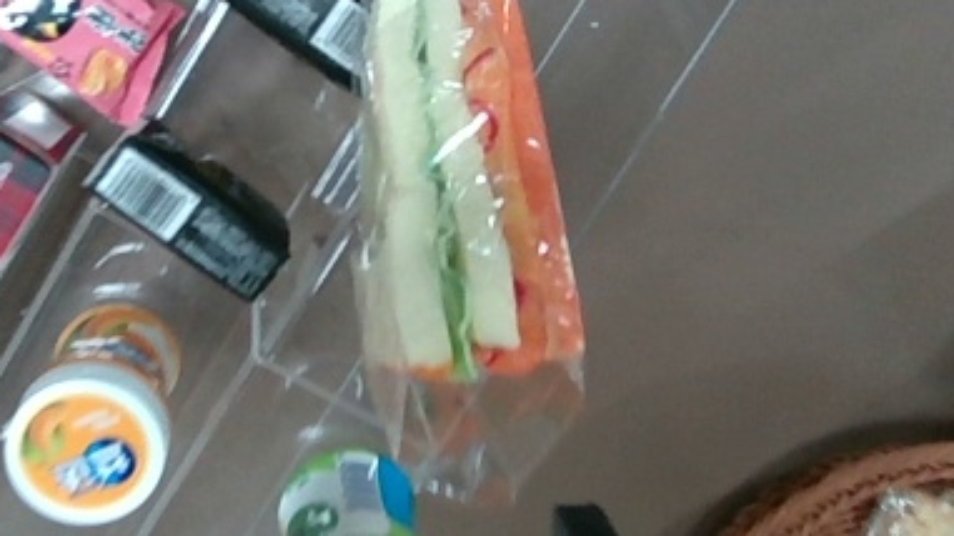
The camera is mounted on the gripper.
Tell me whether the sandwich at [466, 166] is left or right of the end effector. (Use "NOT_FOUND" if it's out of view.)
right
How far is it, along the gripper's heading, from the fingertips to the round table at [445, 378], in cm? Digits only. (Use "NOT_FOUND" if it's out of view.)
NOT_FOUND
